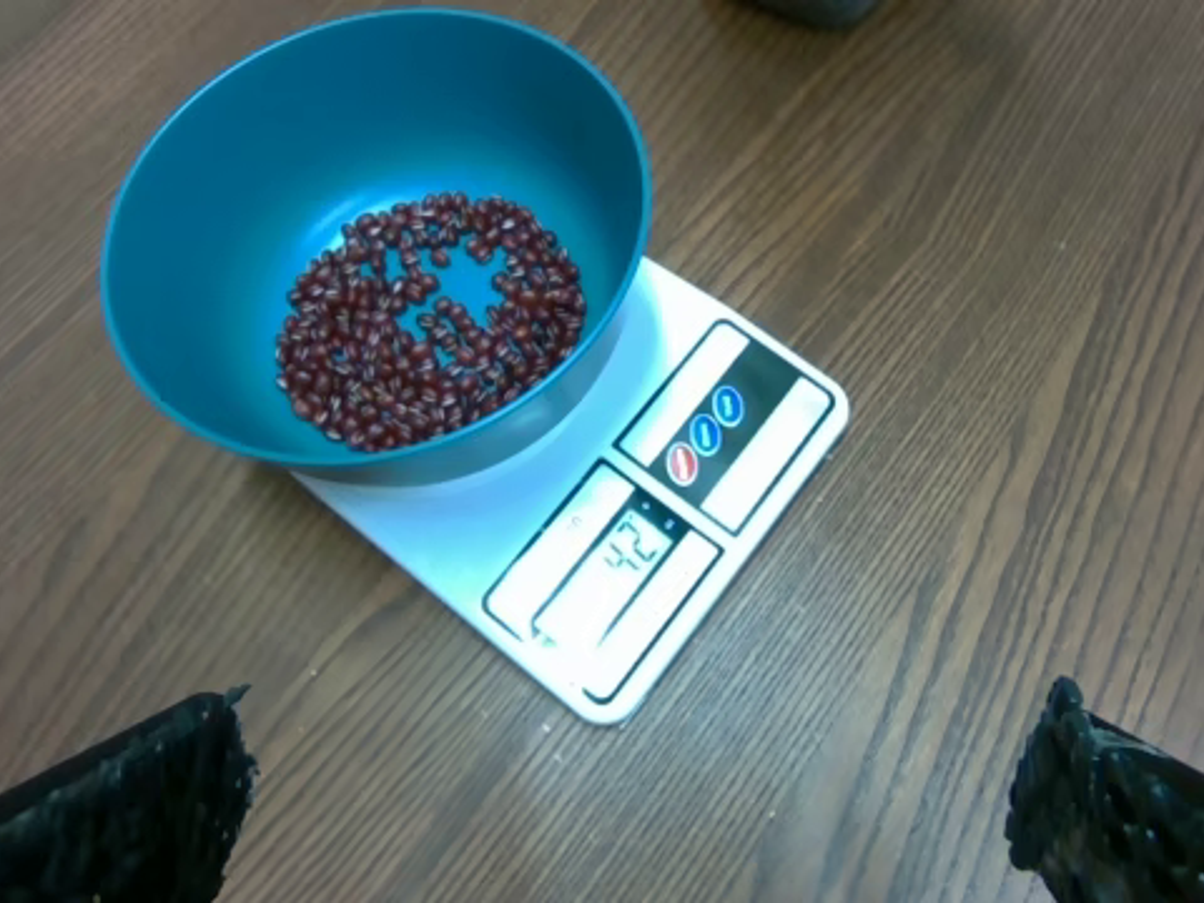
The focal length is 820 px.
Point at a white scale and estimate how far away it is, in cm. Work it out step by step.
Position in the image: (583, 548)
Edge pixels: (453, 608), (710, 300)
Apparent size = √((710 − 453)² + (608 − 300)²) = 401 px
Real size ≈ 15.0 cm
Depth = focal length × real size ÷ apparent size = 820 × 15.0 ÷ 401 = 30.7 cm
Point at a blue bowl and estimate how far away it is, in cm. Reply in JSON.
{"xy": [405, 104], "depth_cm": 29.9}
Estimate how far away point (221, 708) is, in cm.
9.2
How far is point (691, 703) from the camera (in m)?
0.281
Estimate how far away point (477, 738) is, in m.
0.280
